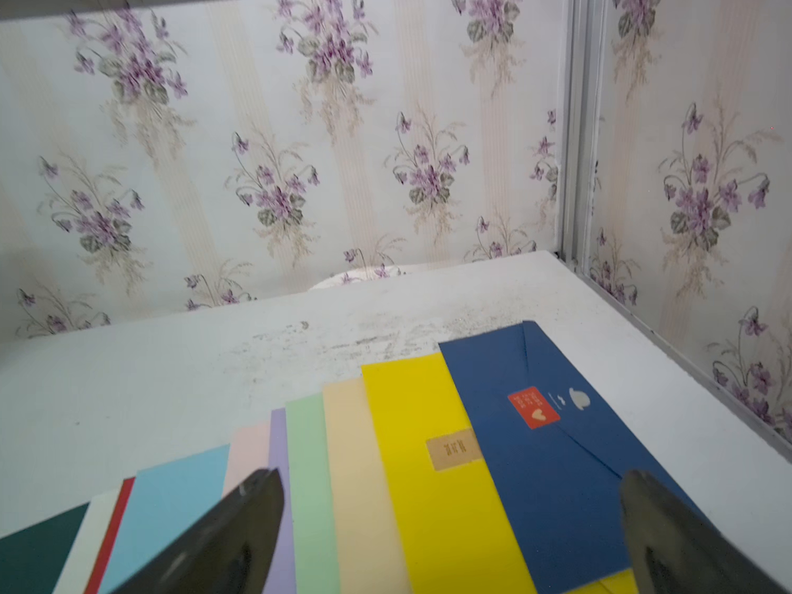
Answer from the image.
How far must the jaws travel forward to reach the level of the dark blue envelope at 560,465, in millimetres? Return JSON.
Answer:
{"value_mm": 103}
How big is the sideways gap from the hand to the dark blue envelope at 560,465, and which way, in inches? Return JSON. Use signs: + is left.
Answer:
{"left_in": -3.1}
